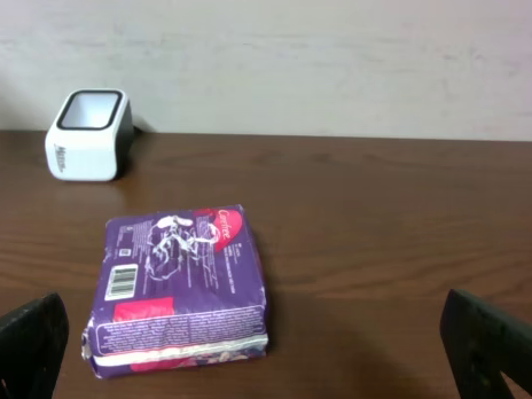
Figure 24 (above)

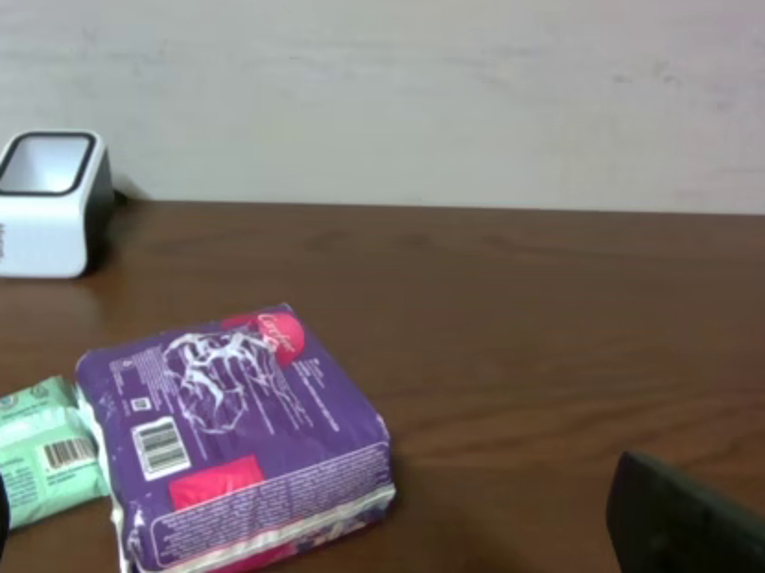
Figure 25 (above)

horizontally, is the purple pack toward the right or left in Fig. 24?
left
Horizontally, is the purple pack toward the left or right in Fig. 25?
left
